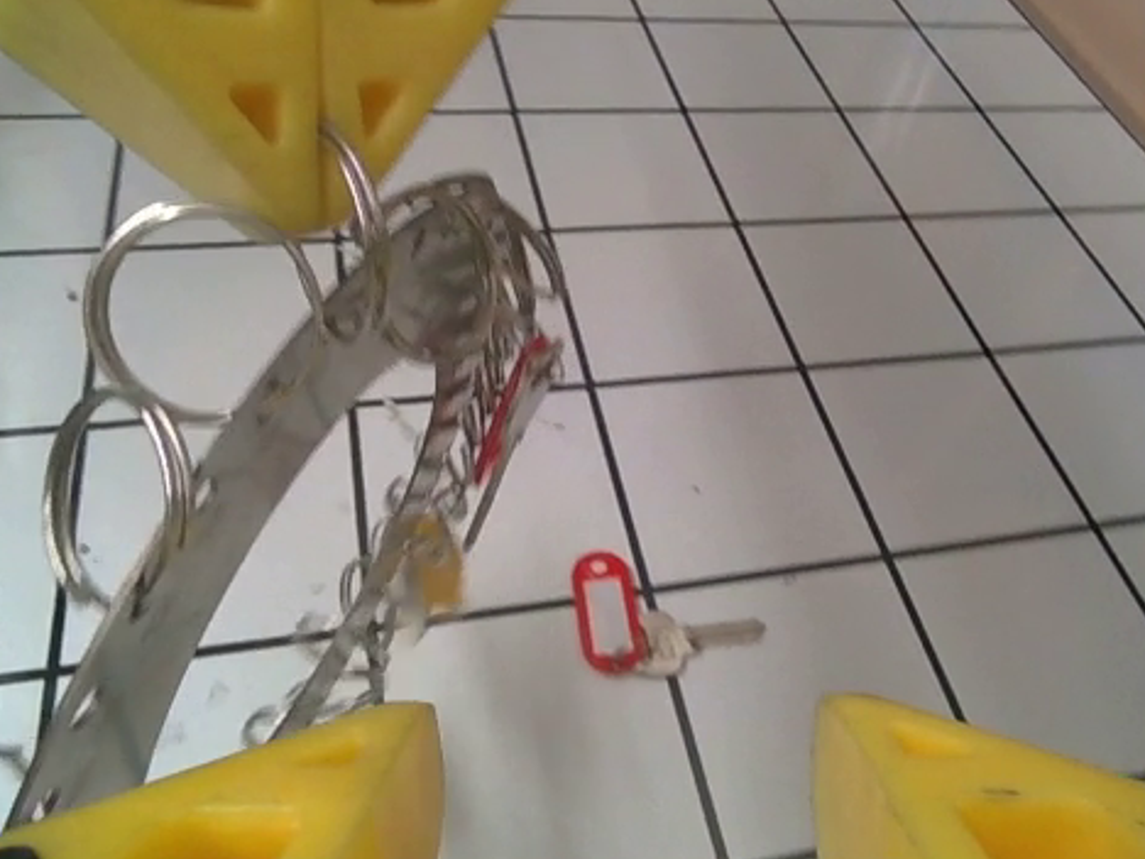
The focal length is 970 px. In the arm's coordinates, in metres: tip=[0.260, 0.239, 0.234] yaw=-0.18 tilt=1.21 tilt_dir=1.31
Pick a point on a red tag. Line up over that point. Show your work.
Red tag: pixel (612, 632)
Where the gripper would land: below the picture
Offset right in the picture ≈ 0.038 m
Offset up in the picture ≈ 0.132 m
Picture right, in the arm's axes = (cos(yaw), sin(yaw)) = (cos(-0.18), sin(-0.18)) = (0.984, -0.179)
Picture up, in the arm's axes = (-sin(yaw), cos(yaw)) = (0.179, 0.984)
Move = offset right × picture right + offset up × picture up = 0.038 × (0.984, -0.179) + 0.132 × (0.179, 0.984) = (0.061, 0.123) m
New position = tip + move = (0.260, 0.239) + (0.061, 0.123) = (0.321, 0.362) m
Distance to move = √(0.061² + 0.123²) = 0.137 m
Already lined up (within 0.02 m)? 0.137 ≥ 0.02, so no
